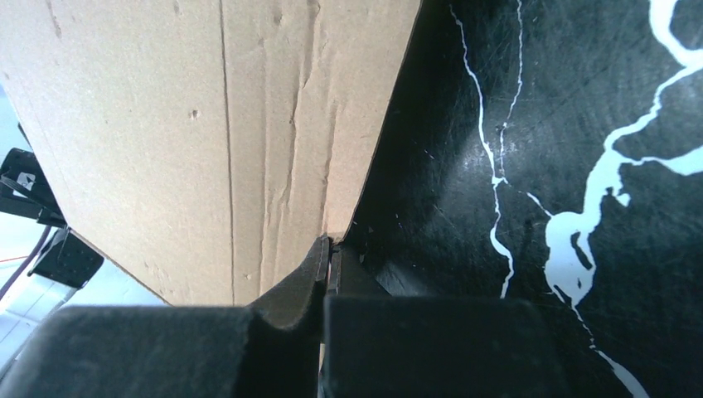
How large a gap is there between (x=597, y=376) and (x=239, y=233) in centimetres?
16.1

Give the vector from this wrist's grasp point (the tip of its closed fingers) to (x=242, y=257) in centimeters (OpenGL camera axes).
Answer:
(-5.4, -1.3, -5.2)

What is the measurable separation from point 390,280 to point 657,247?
0.315ft

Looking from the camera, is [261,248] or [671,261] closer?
[671,261]

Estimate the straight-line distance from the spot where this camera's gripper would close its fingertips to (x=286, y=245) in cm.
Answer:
3.5

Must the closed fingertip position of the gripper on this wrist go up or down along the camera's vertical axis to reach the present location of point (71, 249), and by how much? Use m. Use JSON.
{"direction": "down", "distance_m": 0.039}

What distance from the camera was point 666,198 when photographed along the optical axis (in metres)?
0.061

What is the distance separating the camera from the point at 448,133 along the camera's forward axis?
0.342ft

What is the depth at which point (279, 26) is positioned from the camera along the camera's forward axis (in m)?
0.114

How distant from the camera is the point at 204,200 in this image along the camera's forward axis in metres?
0.188

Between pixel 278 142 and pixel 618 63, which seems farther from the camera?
pixel 278 142

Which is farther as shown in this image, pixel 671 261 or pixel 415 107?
pixel 415 107

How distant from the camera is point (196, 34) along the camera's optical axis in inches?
5.14

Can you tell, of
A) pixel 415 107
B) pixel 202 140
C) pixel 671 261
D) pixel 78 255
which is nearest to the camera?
pixel 671 261

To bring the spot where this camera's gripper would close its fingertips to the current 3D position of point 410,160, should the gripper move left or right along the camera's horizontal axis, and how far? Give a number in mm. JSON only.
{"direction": "right", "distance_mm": 28}

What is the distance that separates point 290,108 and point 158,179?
112 mm

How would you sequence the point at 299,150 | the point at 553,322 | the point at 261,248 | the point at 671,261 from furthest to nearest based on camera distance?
the point at 261,248 > the point at 299,150 > the point at 553,322 > the point at 671,261

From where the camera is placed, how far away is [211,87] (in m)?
0.142

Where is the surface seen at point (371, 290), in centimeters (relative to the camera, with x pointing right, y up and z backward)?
(0.5, -2.1, -8.8)

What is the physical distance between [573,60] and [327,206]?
0.098m

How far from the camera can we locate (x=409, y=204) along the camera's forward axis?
12.7 cm

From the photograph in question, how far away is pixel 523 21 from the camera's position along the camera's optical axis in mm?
78

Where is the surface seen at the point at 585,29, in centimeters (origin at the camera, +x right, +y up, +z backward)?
(4.4, 3.3, -6.7)

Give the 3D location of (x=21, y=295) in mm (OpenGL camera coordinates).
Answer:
(-403, -113, -434)

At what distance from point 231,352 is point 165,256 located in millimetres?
250

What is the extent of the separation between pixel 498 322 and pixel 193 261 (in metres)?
0.233

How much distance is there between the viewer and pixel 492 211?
0.095 metres
